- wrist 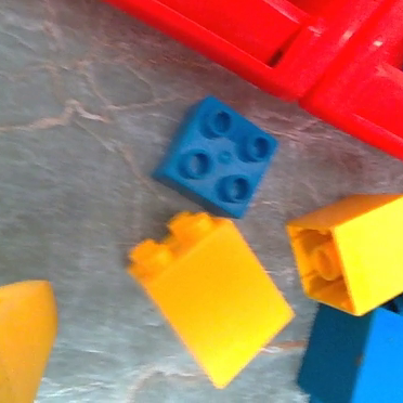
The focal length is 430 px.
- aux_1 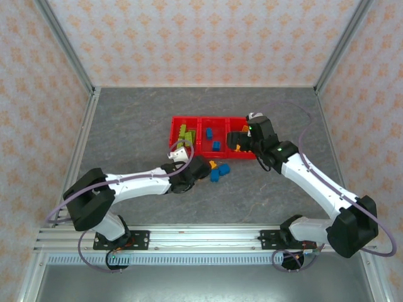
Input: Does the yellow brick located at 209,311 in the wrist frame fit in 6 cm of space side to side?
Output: yes
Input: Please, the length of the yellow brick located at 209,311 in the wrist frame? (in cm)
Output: 4.5
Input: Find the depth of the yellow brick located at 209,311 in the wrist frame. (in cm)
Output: 12.4
